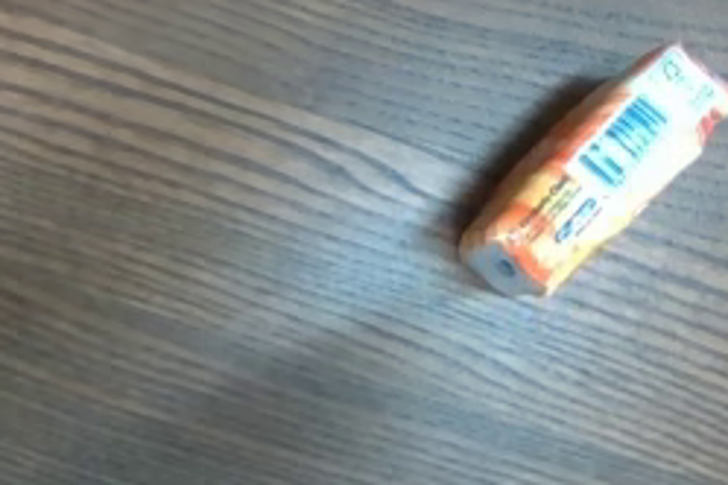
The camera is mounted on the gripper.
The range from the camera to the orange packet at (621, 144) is 24.7 cm.
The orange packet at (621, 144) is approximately 3.1 cm in width.
